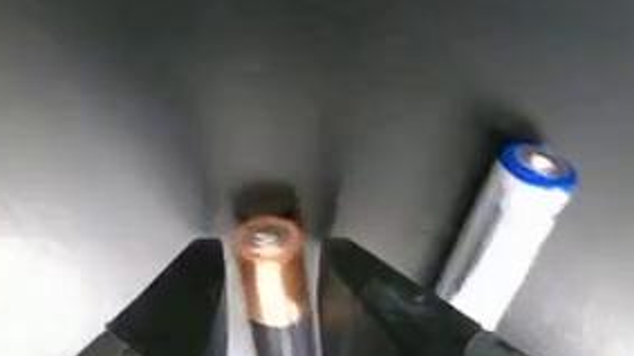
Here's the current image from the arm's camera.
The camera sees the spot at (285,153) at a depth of 107 mm.
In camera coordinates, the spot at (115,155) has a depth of 103 mm.
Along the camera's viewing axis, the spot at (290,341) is 111 mm out.
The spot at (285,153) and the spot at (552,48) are 39 mm apart.
